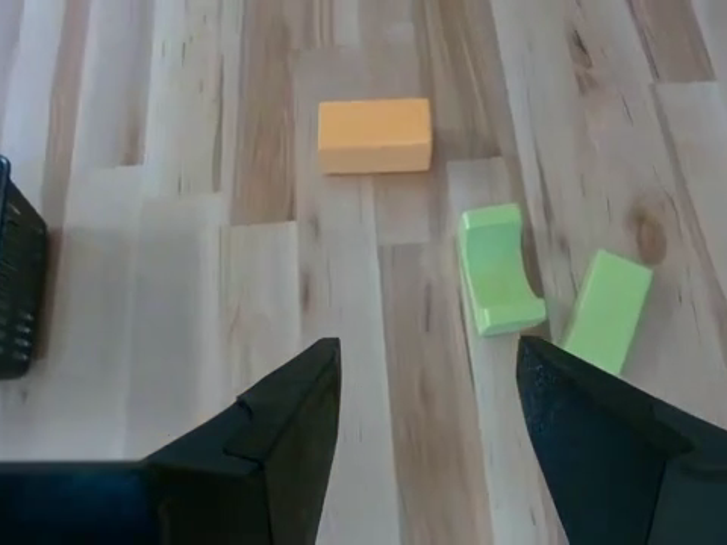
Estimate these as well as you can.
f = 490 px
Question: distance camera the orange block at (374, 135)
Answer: In camera coordinates, the orange block at (374, 135) has a depth of 264 mm.

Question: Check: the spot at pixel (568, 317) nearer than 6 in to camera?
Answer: no

